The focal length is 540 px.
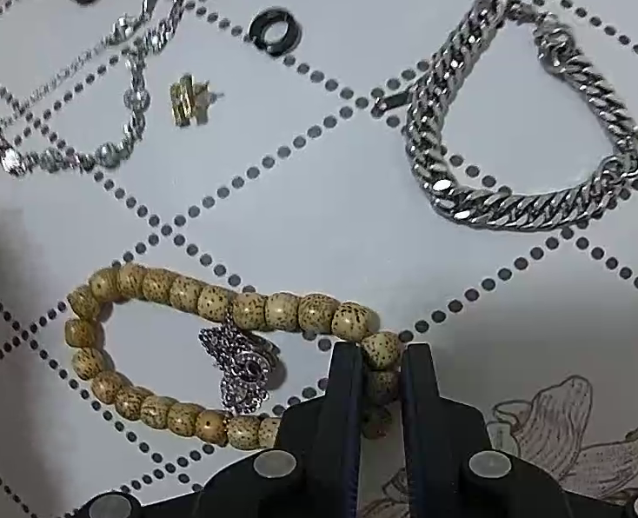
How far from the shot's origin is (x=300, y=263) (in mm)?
136

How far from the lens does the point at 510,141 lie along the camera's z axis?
127mm

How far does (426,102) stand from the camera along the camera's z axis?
4.99 inches

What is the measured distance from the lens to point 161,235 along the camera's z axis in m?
0.144

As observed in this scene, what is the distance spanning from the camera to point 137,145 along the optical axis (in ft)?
0.480

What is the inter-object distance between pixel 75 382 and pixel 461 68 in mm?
142

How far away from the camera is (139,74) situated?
14.7cm

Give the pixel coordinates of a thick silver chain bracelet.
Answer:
(515, 127)

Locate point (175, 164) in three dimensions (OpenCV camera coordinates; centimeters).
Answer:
(-4.0, -2.5, 14.4)

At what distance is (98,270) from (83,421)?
4.6 centimetres

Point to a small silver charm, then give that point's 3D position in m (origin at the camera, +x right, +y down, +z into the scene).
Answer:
(245, 371), at (-0.019, 0.029, 0.136)

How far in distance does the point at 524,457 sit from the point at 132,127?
0.139m

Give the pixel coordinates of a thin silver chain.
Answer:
(96, 101)

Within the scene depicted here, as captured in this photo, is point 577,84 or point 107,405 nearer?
point 577,84

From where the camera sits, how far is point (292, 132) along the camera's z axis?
0.451 ft

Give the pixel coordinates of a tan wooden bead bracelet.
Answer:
(176, 291)

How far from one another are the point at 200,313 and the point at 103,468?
62 mm

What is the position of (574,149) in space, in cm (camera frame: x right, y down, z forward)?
(6.5, -2.7, 12.4)

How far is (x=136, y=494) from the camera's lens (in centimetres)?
14.4

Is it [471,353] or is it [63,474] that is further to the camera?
[63,474]
